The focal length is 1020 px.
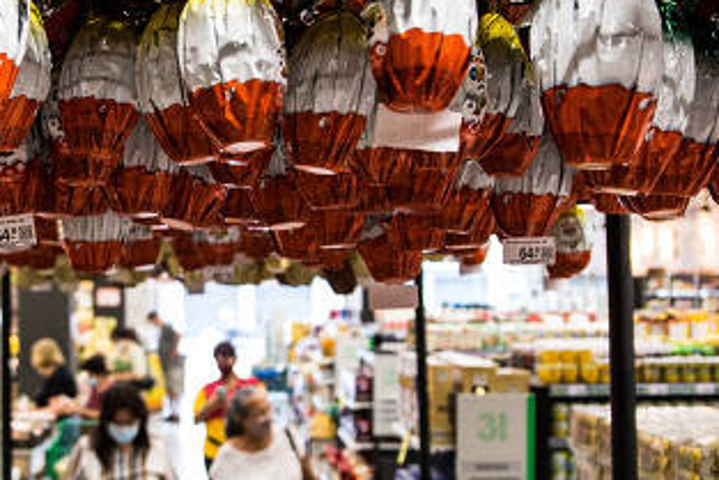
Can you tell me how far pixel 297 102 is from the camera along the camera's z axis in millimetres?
1322

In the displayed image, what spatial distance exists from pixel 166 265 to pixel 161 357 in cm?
1166

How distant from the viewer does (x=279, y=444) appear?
478 centimetres

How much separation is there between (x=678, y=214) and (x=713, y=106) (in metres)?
0.32

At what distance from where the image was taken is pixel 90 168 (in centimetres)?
148

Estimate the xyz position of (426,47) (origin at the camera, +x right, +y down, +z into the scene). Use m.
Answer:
(0.07, -0.21, 1.15)

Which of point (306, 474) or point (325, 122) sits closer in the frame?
point (325, 122)

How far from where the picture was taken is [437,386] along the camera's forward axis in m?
4.87

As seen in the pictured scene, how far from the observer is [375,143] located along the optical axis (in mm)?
1323

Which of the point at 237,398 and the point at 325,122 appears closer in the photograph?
the point at 325,122

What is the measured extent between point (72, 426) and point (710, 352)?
16.7 feet

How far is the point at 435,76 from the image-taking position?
3.80 ft

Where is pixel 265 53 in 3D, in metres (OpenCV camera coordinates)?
(-0.11, -0.21, 1.17)

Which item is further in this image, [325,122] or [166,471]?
[166,471]

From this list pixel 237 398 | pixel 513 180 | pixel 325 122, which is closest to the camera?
pixel 325 122

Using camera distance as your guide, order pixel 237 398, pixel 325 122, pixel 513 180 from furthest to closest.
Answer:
pixel 237 398
pixel 513 180
pixel 325 122

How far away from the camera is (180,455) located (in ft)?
42.1

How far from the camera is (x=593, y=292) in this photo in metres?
20.7

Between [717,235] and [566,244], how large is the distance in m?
8.68

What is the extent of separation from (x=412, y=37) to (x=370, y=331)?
25.8 ft

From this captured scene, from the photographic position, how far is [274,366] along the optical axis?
57.3 feet

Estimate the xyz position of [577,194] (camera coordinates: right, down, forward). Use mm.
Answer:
(414, -87, 2025)

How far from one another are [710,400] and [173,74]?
4538 millimetres
